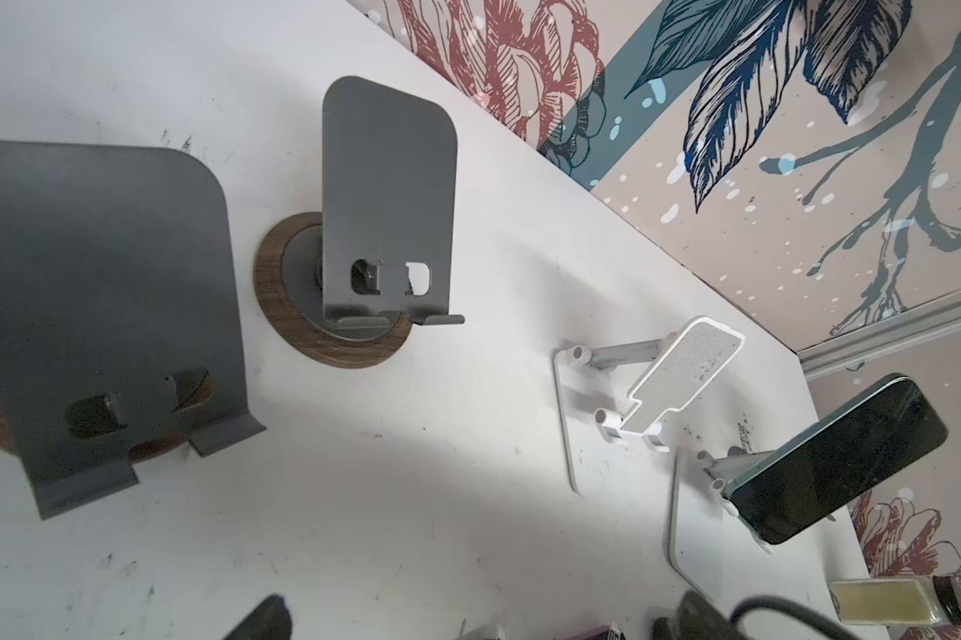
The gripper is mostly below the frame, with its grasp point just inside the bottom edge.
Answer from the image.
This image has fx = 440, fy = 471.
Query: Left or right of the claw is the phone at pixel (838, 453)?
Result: right
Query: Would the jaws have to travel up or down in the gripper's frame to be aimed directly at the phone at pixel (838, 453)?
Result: down
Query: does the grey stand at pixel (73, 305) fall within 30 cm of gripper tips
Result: yep
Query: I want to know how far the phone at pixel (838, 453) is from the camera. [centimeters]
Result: 32.6 cm
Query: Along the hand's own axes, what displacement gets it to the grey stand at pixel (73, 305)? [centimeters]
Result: 12.0 cm left / 4.4 cm up / 6.0 cm forward
